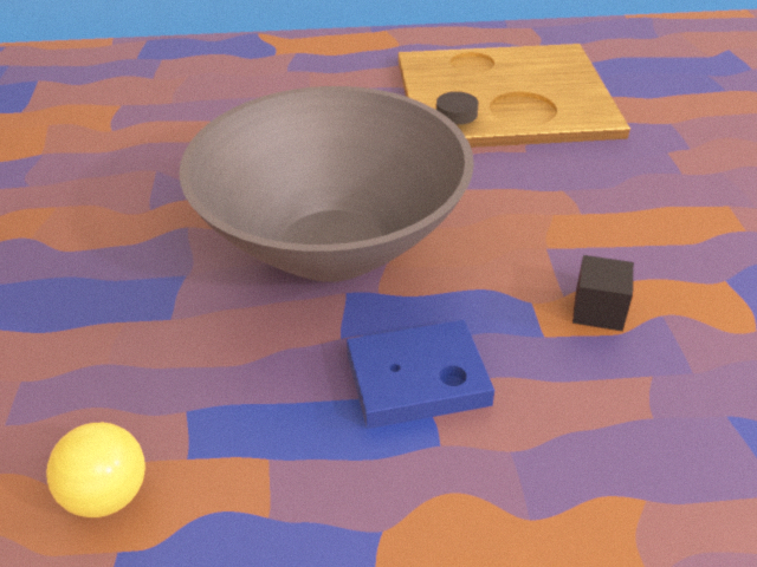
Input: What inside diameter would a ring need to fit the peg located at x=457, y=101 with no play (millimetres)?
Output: approximately 30mm
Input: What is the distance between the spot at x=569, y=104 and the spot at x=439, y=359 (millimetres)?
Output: approximately 277mm
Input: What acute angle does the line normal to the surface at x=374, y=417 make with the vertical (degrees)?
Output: approximately 89°
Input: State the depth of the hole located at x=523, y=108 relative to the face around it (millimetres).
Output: approximately 4mm
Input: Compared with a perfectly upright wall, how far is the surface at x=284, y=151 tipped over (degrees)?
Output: approximately 38°
